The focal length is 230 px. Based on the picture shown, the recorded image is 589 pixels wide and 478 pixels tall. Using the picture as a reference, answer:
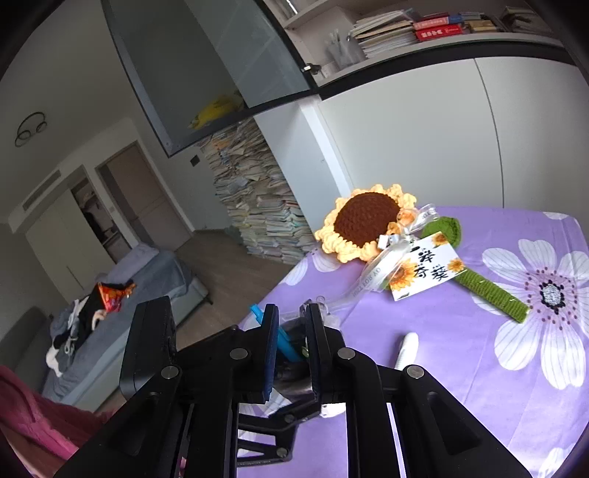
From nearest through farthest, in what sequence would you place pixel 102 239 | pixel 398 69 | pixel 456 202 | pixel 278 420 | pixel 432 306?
pixel 278 420 → pixel 432 306 → pixel 398 69 → pixel 456 202 → pixel 102 239

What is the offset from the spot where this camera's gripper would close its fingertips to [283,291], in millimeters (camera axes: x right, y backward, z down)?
(-19, -303, 39)

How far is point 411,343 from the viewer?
0.21m

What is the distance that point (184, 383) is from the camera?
6.5 cm

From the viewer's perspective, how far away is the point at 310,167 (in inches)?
30.36

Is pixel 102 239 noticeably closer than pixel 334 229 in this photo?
No

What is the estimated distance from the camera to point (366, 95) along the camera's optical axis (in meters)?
0.52

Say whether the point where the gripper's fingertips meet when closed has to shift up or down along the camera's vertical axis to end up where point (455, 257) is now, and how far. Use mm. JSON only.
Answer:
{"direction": "up", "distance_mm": 28}

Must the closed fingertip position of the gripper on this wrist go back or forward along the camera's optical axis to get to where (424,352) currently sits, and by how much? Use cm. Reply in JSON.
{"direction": "forward", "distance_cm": 8.2}

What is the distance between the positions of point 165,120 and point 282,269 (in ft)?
4.07

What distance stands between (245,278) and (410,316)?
1.48m

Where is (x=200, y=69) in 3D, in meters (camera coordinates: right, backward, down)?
(-0.238, -0.408, -0.469)

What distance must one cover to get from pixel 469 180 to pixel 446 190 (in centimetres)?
8.7

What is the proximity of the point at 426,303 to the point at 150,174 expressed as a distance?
4.27 m

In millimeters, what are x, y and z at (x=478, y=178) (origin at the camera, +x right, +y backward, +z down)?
(513, -447, -202)

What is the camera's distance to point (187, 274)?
141.9 centimetres

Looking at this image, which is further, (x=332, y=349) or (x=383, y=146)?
(x=383, y=146)

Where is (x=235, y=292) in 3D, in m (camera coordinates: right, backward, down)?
(-0.399, -1.543, 0.289)

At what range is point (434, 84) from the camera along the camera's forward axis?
36.8cm

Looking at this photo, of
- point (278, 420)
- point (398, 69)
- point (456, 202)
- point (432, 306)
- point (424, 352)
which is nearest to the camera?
point (278, 420)

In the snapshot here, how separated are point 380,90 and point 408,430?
27.26 inches

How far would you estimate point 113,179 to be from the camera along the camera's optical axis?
2.85 m

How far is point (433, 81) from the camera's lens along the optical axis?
1.191 ft

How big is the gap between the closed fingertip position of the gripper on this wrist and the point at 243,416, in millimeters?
92

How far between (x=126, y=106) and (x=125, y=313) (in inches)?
142.10

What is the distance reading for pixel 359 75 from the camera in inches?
19.47

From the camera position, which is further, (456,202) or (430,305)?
(456,202)
